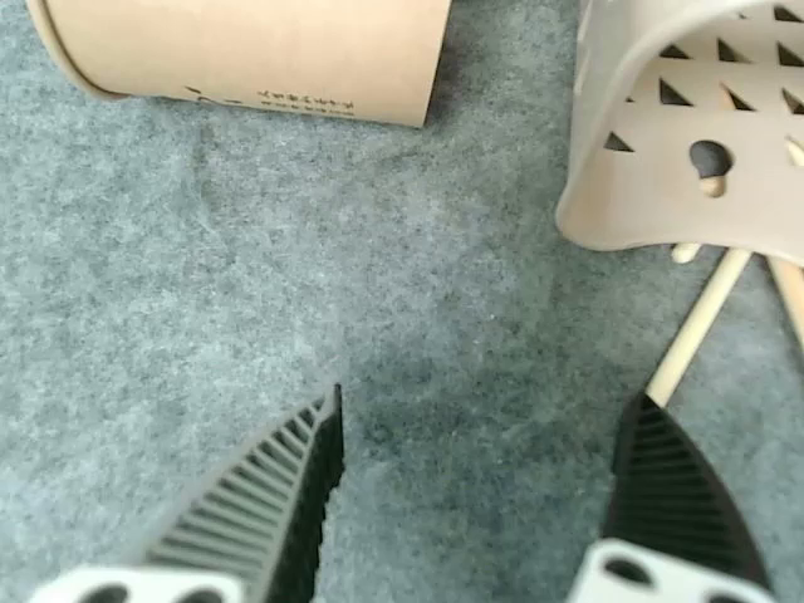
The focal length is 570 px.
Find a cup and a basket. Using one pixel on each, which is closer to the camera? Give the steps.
Cup: pixel (253, 52), depth ~ 12.2 cm
Basket: pixel (679, 126), depth ~ 14.8 cm
Compare the depths: 12.2 < 14.8
Closer to the camera: cup
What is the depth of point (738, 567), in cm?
7.5
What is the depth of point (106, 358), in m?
0.144
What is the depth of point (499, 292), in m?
0.144
